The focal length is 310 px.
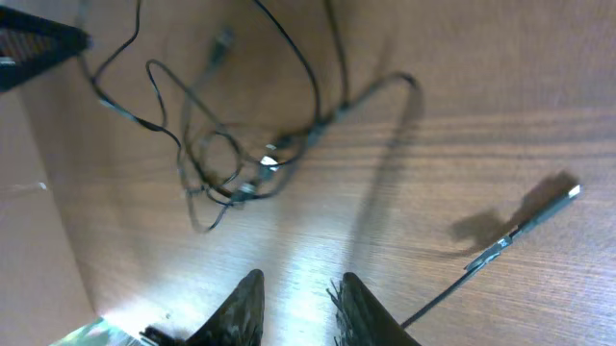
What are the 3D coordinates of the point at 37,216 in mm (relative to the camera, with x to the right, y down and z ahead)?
(-691, 115, 796)

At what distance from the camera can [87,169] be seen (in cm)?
63.7

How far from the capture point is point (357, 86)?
24.9 cm

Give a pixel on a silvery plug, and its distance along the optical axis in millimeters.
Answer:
(568,193), 186 millimeters

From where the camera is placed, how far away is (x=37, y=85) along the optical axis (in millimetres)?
696

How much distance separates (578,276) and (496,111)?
115mm

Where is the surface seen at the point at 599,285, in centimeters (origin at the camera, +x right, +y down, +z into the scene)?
(17.9, 6.9, 18.9)

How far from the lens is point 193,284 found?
1.604ft

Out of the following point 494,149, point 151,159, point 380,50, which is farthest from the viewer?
point 151,159

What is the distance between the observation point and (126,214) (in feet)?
1.89

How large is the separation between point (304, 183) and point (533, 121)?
0.19 metres

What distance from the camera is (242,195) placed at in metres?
0.36

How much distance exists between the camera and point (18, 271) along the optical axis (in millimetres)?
762

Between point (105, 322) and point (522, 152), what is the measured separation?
3.376 feet

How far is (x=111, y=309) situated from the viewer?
2.557ft

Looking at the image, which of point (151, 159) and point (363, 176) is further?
point (151, 159)

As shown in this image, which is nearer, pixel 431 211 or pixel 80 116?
pixel 431 211

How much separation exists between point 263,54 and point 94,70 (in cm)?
38.1
